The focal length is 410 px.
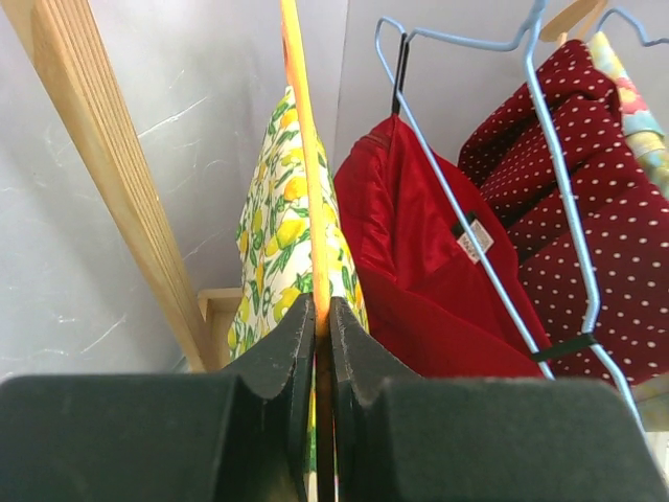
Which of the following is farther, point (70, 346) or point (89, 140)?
point (70, 346)

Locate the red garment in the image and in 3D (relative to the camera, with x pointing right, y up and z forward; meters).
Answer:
(418, 260), at (0.092, -0.006, 0.407)

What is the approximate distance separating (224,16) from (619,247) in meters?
0.378

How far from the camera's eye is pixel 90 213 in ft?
1.176

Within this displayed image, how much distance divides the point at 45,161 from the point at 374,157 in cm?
27.5

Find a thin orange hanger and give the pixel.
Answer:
(303, 126)

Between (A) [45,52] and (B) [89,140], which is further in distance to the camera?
(B) [89,140]

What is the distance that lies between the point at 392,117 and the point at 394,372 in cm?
35.1

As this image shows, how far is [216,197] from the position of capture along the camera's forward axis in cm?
51.7

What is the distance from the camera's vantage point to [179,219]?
0.476m

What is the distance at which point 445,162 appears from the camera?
41.3 centimetres

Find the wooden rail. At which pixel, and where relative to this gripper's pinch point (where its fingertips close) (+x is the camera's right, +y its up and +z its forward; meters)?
(105, 157), offset (-0.124, 0.073, 0.081)

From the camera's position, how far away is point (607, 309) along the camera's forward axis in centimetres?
26.9

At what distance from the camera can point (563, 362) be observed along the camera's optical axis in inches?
11.49

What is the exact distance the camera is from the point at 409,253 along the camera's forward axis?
41.3cm

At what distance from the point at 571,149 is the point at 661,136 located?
10.2 centimetres

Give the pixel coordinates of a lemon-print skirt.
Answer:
(274,241)

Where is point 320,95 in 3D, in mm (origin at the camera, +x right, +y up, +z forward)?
(-9, 236, 608)

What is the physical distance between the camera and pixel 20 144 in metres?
0.281

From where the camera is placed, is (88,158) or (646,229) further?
(646,229)

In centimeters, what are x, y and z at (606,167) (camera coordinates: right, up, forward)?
(20.0, 6.2, 28.8)
